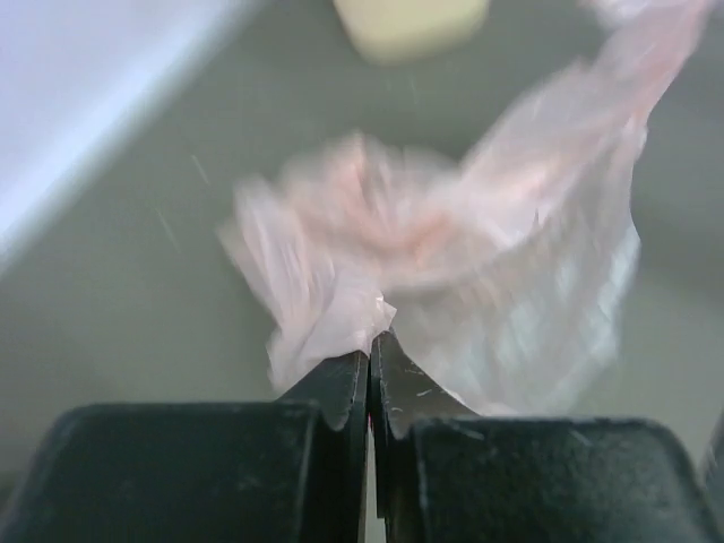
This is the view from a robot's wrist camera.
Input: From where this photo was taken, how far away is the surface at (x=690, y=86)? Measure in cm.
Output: 52.8 cm
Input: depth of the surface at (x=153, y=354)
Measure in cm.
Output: 45.0 cm
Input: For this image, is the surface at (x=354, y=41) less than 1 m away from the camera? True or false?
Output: True
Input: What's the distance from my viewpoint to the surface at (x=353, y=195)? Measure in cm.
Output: 41.9 cm
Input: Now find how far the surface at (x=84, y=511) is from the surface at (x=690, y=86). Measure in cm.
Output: 68.8 cm
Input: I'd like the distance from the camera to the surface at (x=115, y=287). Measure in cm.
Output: 47.9 cm
